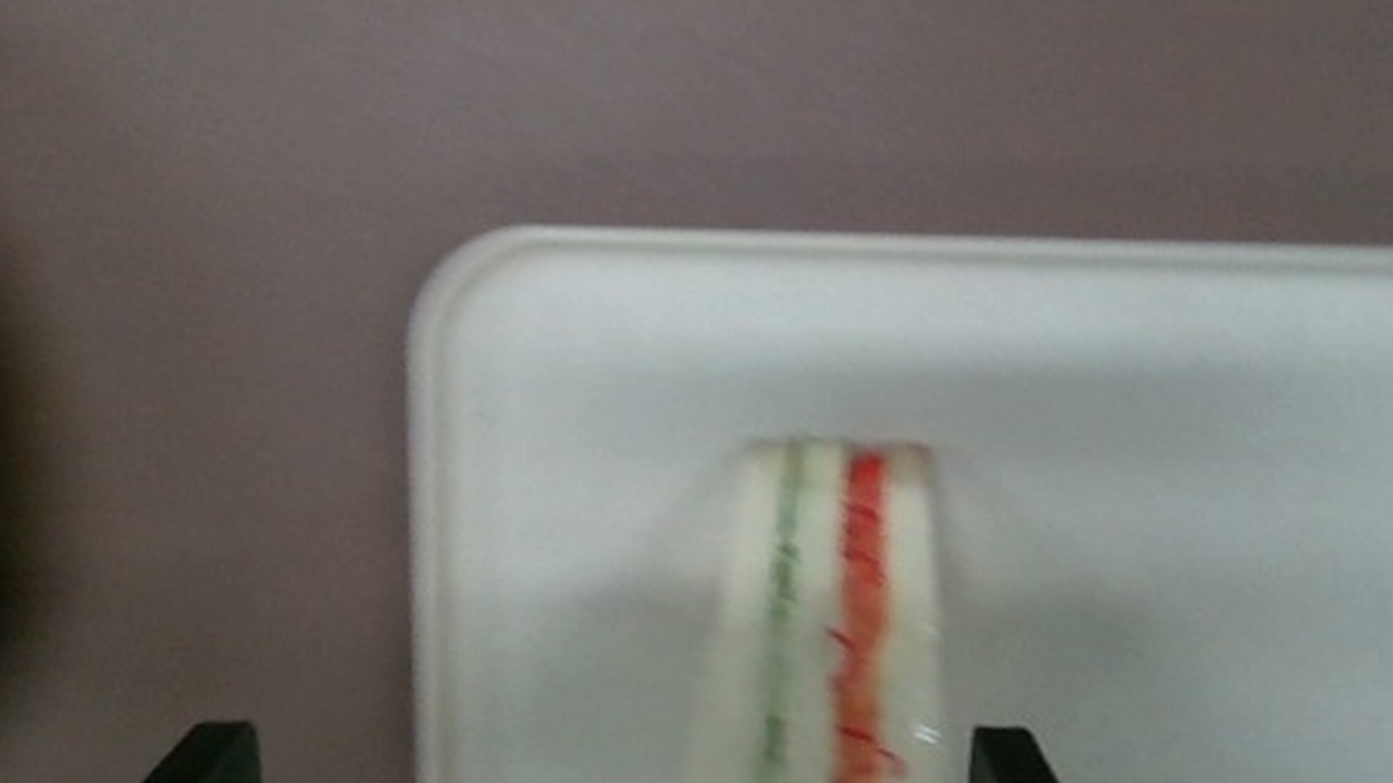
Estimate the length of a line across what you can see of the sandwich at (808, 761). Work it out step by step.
Real span ≈ 6.4 cm
Edge pixels: (691, 748), (943, 776)
Span in the image = √((943 - 691)² + (776 - 748)²) = 254 px
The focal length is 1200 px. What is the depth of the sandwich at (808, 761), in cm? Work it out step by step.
Distance = focal length × real span / span in the image = 1200 × 6.4 / 254 = 30.2 cm
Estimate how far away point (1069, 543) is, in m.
0.324
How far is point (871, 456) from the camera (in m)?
0.322
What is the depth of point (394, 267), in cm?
32.7
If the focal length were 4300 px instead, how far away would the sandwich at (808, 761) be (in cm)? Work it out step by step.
Distance = focal length × real span / span in the image = 4300 × 6.4 / 254 = 108.3 cm
